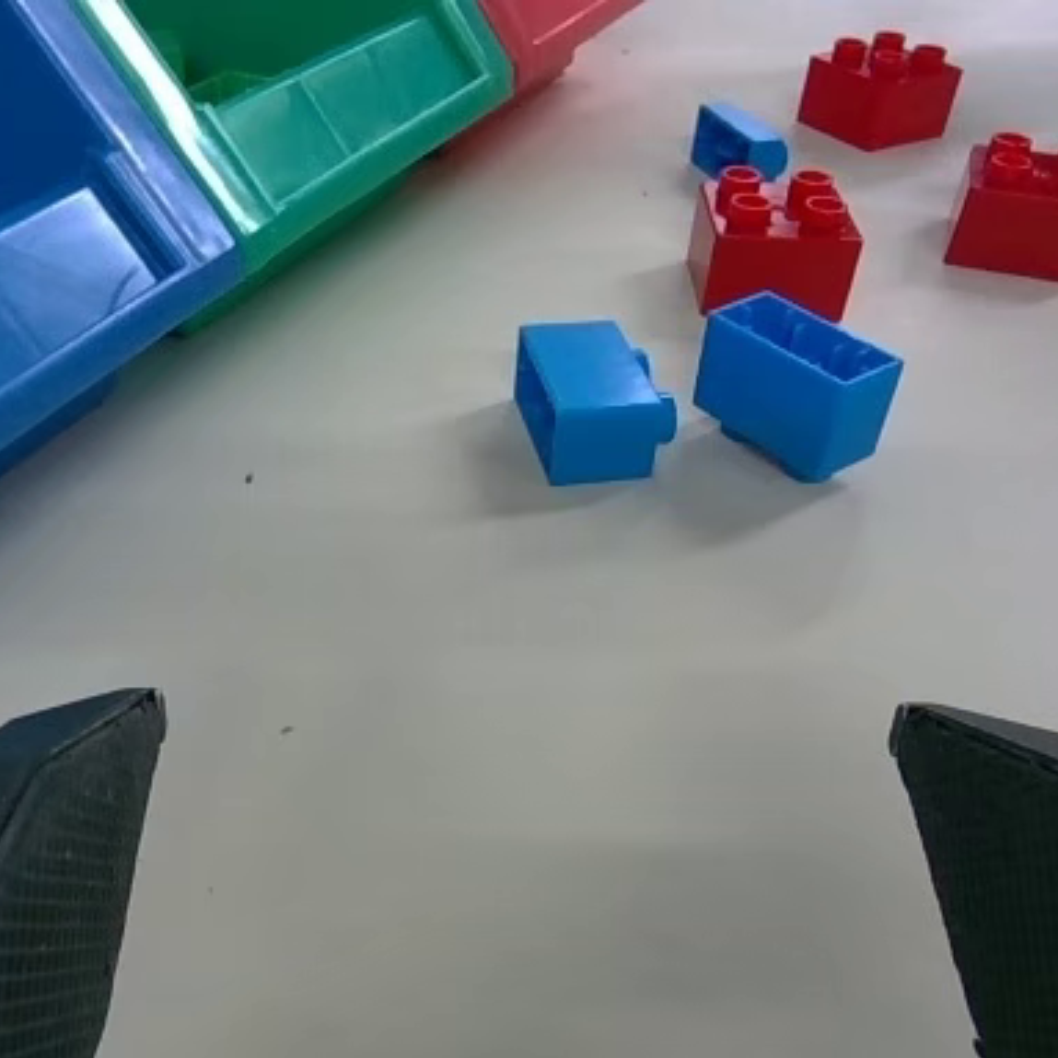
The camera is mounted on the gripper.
- Which direction, left or right in the image, do you nudge the red block at (1037, 208) to move it nearer the blue block at (796, 388)?
= left
- To set a block down between the blue block at (796, 388) and the red block at (1037, 208) in the image, which side of the blue block at (796, 388) should it go on, left or right?
= right
